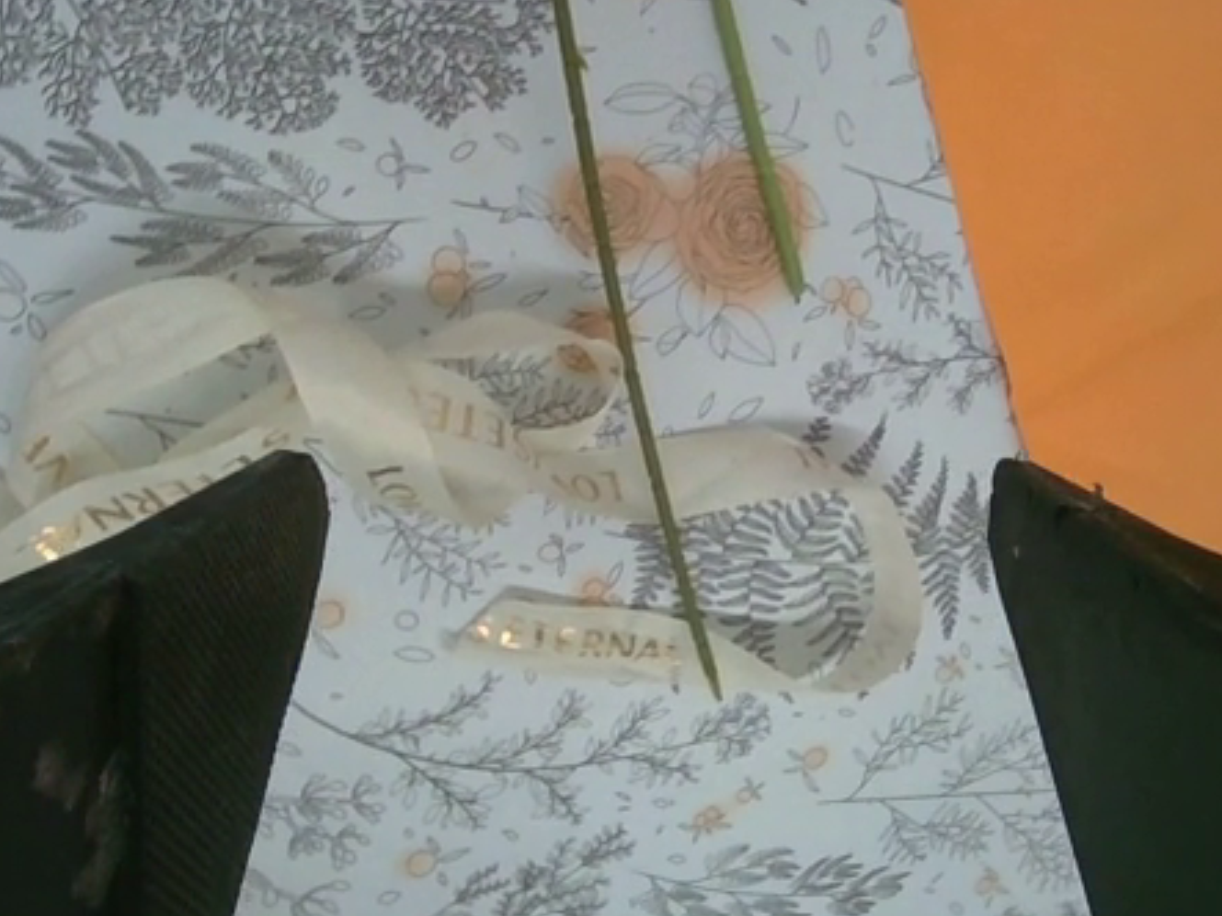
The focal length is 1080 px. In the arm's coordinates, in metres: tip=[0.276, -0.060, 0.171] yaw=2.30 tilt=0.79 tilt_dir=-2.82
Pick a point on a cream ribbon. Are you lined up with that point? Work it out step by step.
Cream ribbon: pixel (412, 434)
Where the gripper would land if lowered straight down: (439, 326)
Error right in the image: about -0.014 m
Error up in the image: about -0.023 m
Image right, in the arm's axes = (cos(yaw), sin(yaw)) = (cos(2.30), sin(2.30)) = (-0.666, 0.746)
Image up, in the arm's axes = (-sin(yaw), cos(yaw)) = (-0.746, -0.666)
Move = error right * image right + error up * image up = -0.014 * (-0.666, 0.746) + (-0.023) * (-0.746, -0.666) = (0.026, 0.005) m
New position = tip + move = (0.276, -0.060) + (0.026, 0.005) = (0.302, -0.055) m
Distance to move = sqrt(0.026^2 + 0.005^2) = 0.026 m
Lined up (within 0.02 m)? 0.026 >= 0.02, so no
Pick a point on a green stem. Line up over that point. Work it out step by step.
Green stem: pixel (638, 406)
Where the gripper would land if lowered straight down: (439, 326)
Error right in the image: about 0.054 m
Error up in the image: about -0.025 m
Image right, in the arm's axes = (cos(yaw), sin(yaw)) = (cos(2.30), sin(2.30)) = (-0.666, 0.746)
Image up, in the arm's axes = (-sin(yaw), cos(yaw)) = (-0.746, -0.666)
Move = error right * image right + error up * image up = 0.054 * (-0.666, 0.746) + (-0.025) * (-0.746, -0.666) = (-0.017, 0.057) m
New position = tip + move = (0.276, -0.060) + (-0.017, 0.057) = (0.259, -0.003) m
Distance to move = sqrt((-0.017)^2 + 0.057^2) = 0.059 m
Lined up before the move (within 0.02 m)? 0.059 >= 0.02, so no
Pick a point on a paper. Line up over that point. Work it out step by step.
Paper: pixel (142, 20)
Where the gripper would land if lowered straight down: (439, 326)
Error right in the image: about -0.070 m
Error up in the image: about 0.078 m
Image right, in the arm's axes = (cos(yaw), sin(yaw)) = (cos(2.30), sin(2.30)) = (-0.666, 0.746)
Image up, in the arm's axes = (-sin(yaw), cos(yaw)) = (-0.746, -0.666)
Move = error right * image right + error up * image up = -0.070 * (-0.666, 0.746) + 0.078 * (-0.746, -0.666) = (-0.012, -0.104) m
New position = tip + move = (0.276, -0.060) + (-0.012, -0.104) = (0.264, -0.164) m
Distance to move = sqrt((-0.012)^2 + (-0.104)^2) = 0.105 m
Lined up before the move (within 0.02 m)? 0.105 >= 0.02, so no
